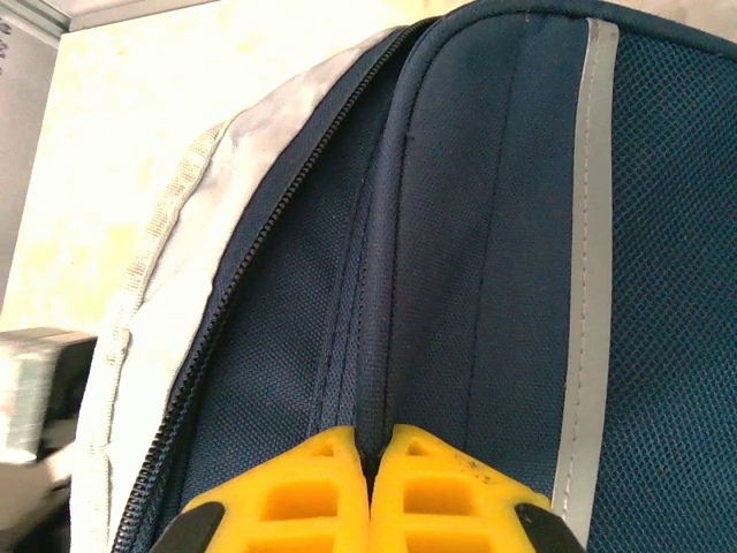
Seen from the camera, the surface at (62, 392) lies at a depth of 16.4 centimeters.
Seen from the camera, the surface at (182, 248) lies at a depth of 11.6 centimeters.
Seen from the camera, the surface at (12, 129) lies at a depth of 63.5 centimeters.
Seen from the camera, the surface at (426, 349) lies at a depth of 10.7 centimeters.
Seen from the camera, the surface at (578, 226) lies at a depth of 12.3 centimeters.
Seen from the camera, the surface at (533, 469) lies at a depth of 11.5 centimeters.
